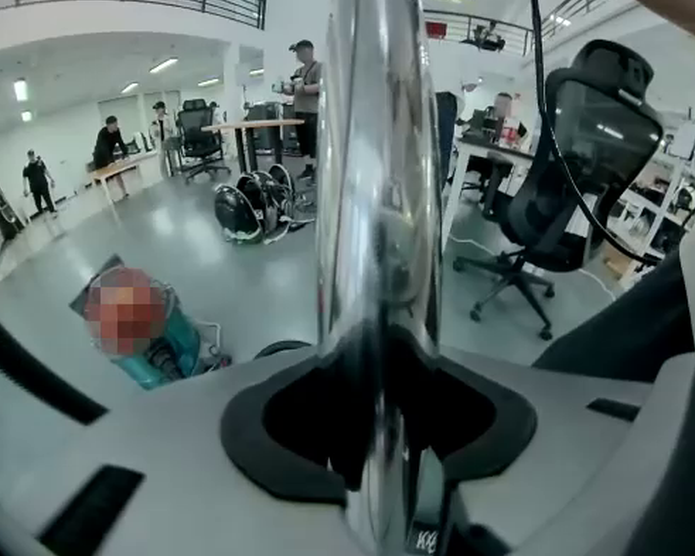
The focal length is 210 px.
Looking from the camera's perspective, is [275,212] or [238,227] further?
[275,212]

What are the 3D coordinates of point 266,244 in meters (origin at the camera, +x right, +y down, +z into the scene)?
(-0.569, -0.227, 1.461)

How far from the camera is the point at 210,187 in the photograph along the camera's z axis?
2.402 m

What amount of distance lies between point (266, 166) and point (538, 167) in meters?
3.773

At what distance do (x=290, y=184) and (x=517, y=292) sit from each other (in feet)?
5.913

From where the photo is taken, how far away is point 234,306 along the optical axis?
105.1 cm

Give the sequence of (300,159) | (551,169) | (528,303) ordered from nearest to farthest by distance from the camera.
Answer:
(551,169) → (528,303) → (300,159)

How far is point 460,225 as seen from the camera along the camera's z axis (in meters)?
1.733

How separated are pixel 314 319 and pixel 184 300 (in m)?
0.739

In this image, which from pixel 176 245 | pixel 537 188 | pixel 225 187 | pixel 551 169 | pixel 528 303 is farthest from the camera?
pixel 176 245

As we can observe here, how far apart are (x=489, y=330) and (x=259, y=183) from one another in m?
1.645

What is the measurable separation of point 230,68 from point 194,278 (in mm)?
4596

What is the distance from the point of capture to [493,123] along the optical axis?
3.243 ft

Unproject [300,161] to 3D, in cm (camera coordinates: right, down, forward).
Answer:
(-87.4, -202.4, 342.2)

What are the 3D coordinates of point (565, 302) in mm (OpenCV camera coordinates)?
(1379, 221, 985)

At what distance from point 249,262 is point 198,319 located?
1.523ft

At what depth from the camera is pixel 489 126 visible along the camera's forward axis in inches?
40.16

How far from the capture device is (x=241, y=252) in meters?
1.382

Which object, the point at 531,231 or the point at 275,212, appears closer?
the point at 531,231

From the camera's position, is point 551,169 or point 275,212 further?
point 275,212

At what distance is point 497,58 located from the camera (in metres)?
2.470

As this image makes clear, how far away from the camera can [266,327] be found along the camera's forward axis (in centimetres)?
96.8

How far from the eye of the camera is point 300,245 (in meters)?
1.454
